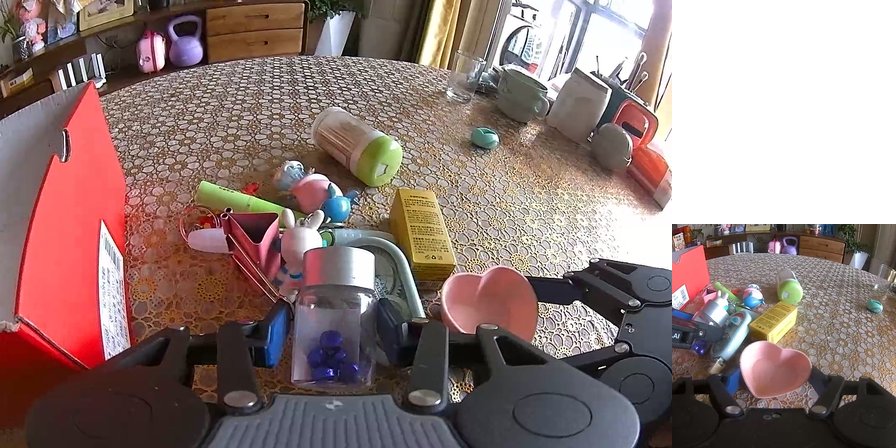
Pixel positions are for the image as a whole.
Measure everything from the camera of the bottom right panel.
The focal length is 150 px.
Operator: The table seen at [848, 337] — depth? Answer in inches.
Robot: 8.3 inches
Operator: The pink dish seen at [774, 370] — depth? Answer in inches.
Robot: 5.4 inches
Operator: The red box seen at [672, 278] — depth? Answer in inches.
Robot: 8.3 inches
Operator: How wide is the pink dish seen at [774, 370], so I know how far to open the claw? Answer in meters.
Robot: 0.062 meters
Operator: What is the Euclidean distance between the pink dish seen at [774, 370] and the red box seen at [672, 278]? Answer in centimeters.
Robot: 25.5 centimeters
